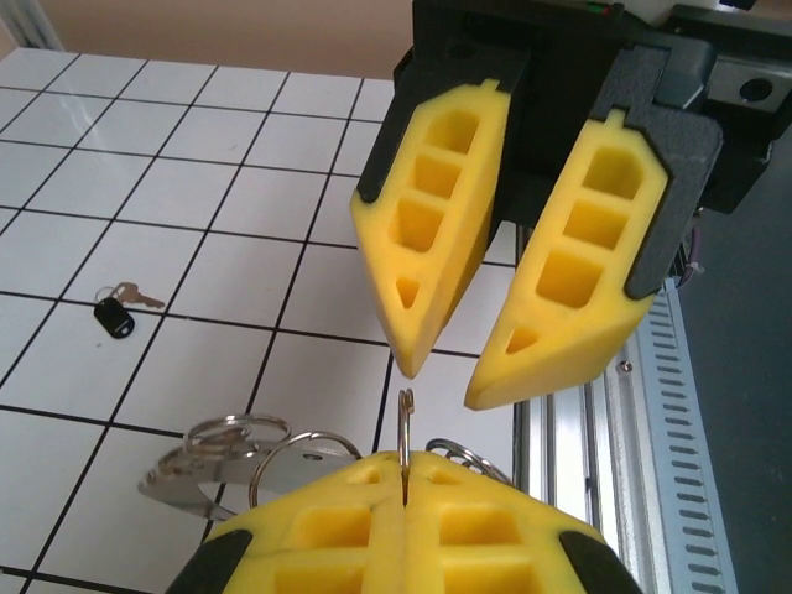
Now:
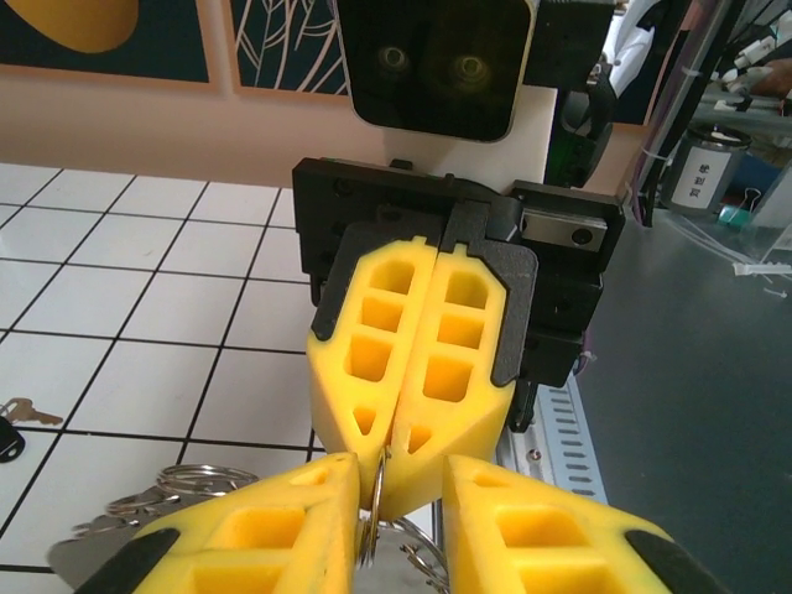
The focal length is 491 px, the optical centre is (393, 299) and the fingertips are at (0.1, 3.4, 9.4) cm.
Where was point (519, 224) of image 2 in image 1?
[705, 83]
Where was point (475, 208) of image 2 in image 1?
[647, 58]
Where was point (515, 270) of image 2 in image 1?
[686, 151]
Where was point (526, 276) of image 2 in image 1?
[701, 160]
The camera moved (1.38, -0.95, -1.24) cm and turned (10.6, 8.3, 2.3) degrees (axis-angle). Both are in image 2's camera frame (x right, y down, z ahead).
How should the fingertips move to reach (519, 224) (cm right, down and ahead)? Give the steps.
Match in image 1: (705, 83)
Lens distortion: small
Without the rotation = (705, 83) rotated by (-10.6, -8.3, -2.3) degrees = (592, 186)
Disparity in x = 592 - 519 = 73 px
Pixels from centre = 592 - 393 = 199 px
Depth = (focal length · move right - pixels from centre · move ahead) / disparity = (491 · 1.38 - 199 · (-1.24)) / 73 = (677.58 - (-246.76)) / 73 = 924.34 / 73 = 12.7 cm
Right of the camera = (x - centre x) · depth / focal length = (519 - 393) · 12.7 / 491 = 3.3 cm
Down from the camera = (y - centre y) · depth / focal length = (224 - 299) · 12.7 / 491 = -1.9 cm
From the fingertips = (right, down, depth) - fingertips = (3.3, -1.9, 12.7) - (0.1, 3.4, 9.4) = (3.2, -5.3, 3.3) cm
Would the fingertips close on that exact spot? no
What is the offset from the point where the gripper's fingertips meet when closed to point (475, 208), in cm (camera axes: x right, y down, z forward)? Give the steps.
Match in image 1: (647, 58)
Lens distortion: small
Without the rotation = (647, 58) rotated by (-10.6, -8.3, -2.3) degrees = (542, 165)
Disparity in x = 542 - 475 = 67 px
Pixels from centre = 542 - 393 = 149 px
Depth = (focal length · move right - pixels from centre · move ahead) / disparity = (491 · 1.38 - 149 · (-1.24)) / 67 = (677.58 - (-184.76)) / 67 = 862.34 / 67 = 12.9 cm
Right of the camera = (x - centre x) · depth / focal length = (475 - 393) · 12.9 / 491 = 2.2 cm
Down from the camera = (y - centre y) · depth / focal length = (208 - 299) · 12.9 / 491 = -2.4 cm
From the fingertips = (right, down, depth) - fingertips = (2.2, -2.4, 12.9) - (0.1, 3.4, 9.4) = (2.1, -5.8, 3.5) cm
Would the fingertips close on that exact spot? no
